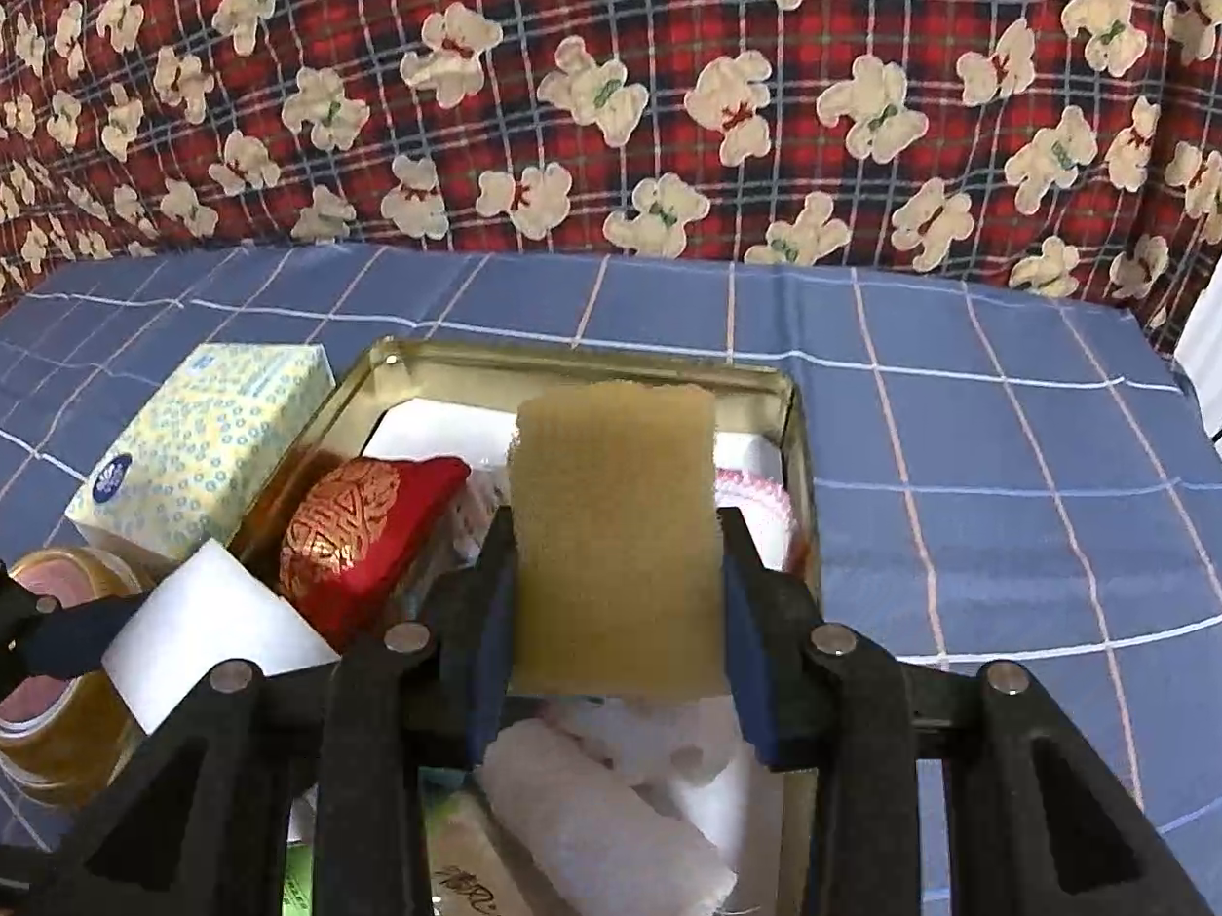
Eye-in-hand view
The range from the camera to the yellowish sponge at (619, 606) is 4.1 in.
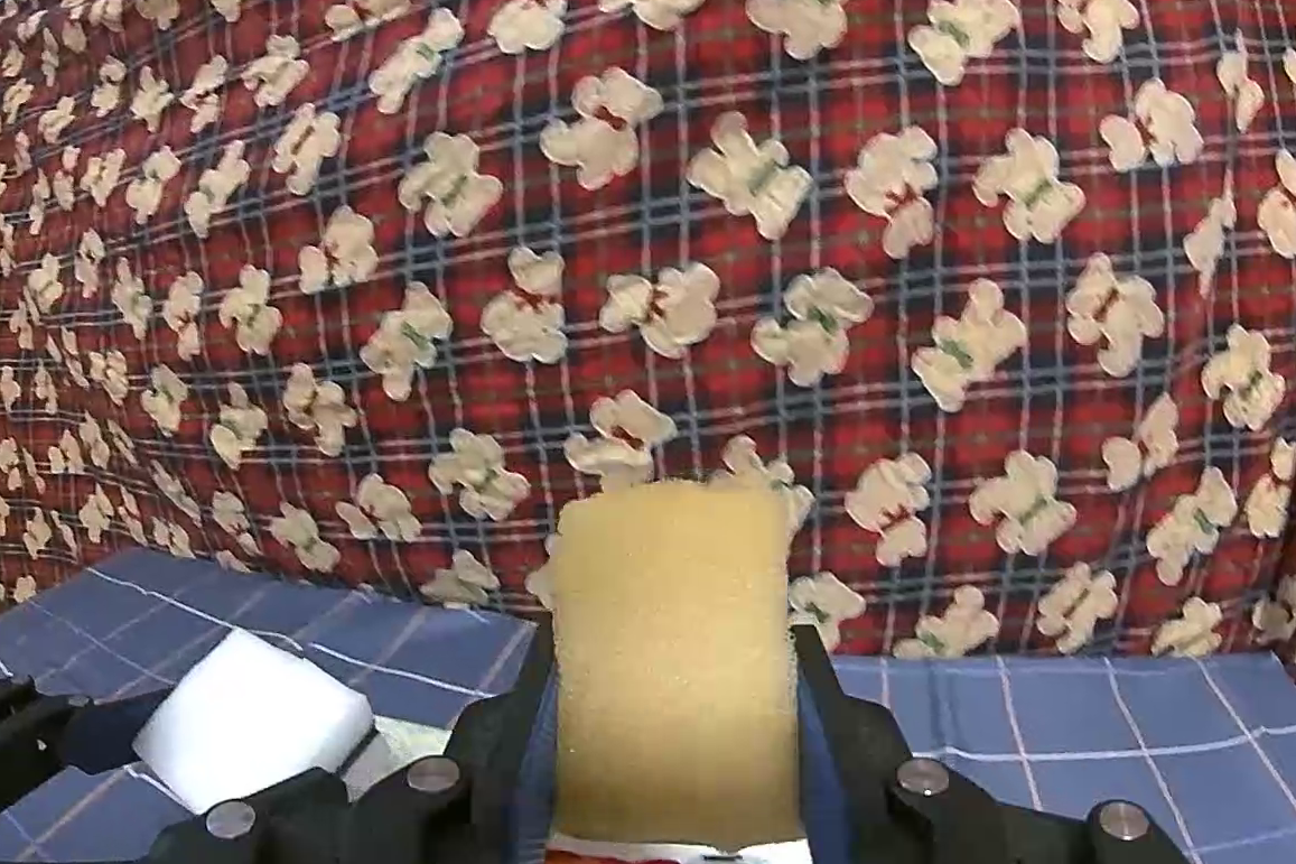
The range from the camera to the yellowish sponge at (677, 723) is 4.0 in.
